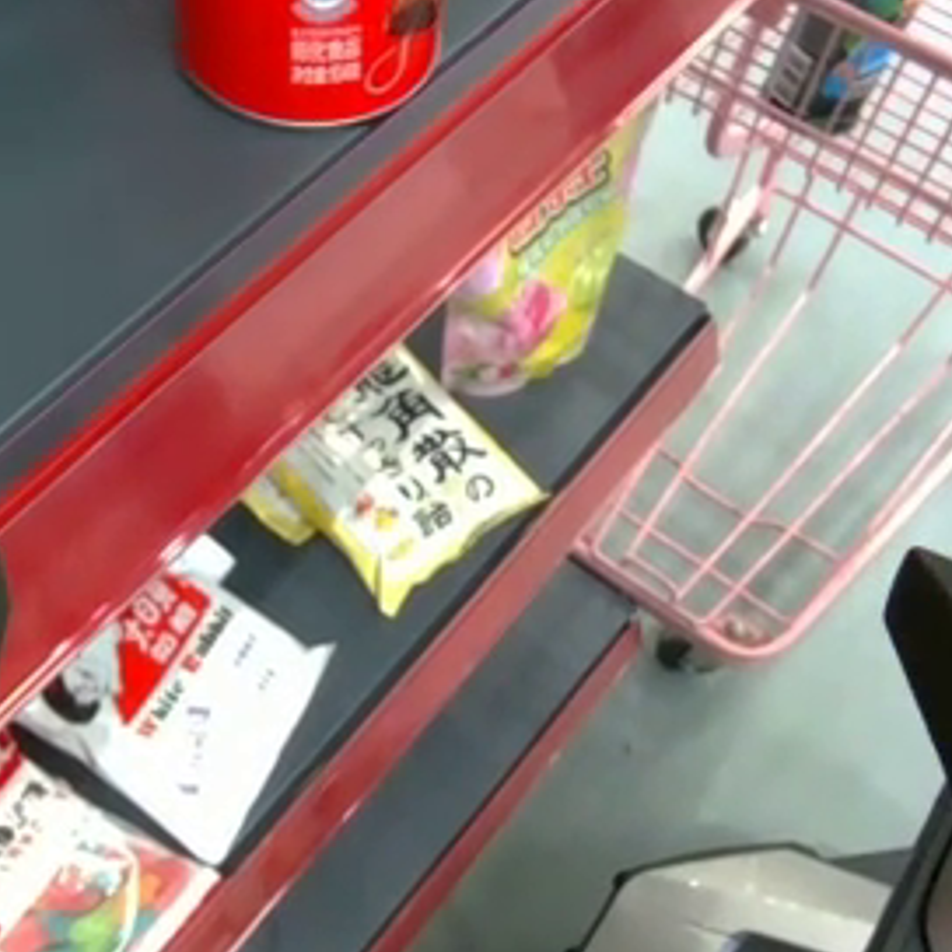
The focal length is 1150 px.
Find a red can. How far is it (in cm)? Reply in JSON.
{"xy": [306, 54], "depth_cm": 25.4}
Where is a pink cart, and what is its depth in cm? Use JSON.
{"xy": [950, 211], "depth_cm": 69.0}
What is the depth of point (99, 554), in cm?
24.6
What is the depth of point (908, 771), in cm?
123.1
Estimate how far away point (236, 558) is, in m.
0.69
